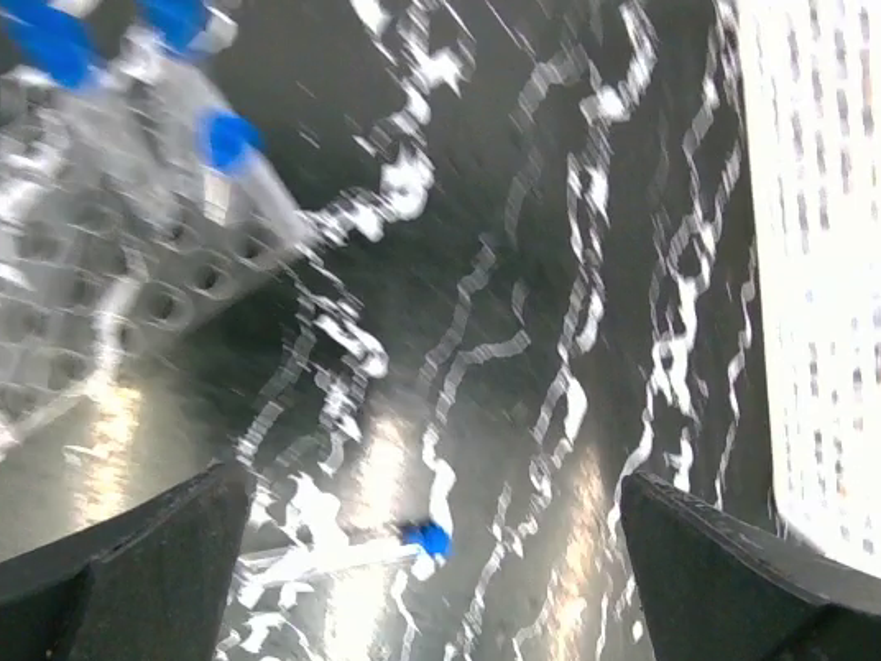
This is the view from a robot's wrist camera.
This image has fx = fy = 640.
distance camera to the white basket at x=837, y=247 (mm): 272
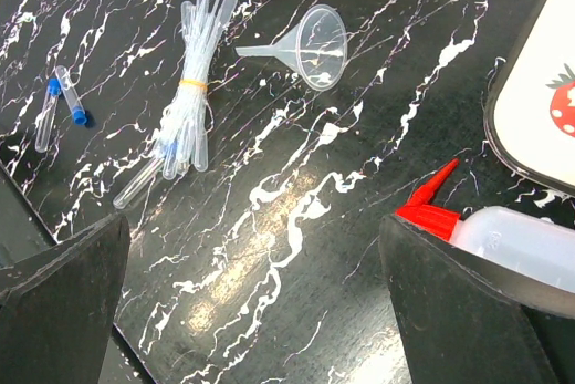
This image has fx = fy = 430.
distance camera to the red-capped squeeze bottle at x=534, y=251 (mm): 230
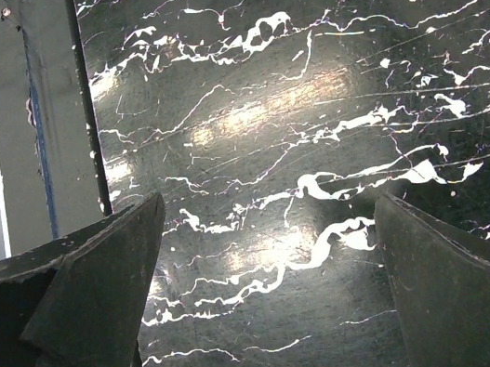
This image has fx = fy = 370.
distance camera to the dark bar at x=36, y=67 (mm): 371
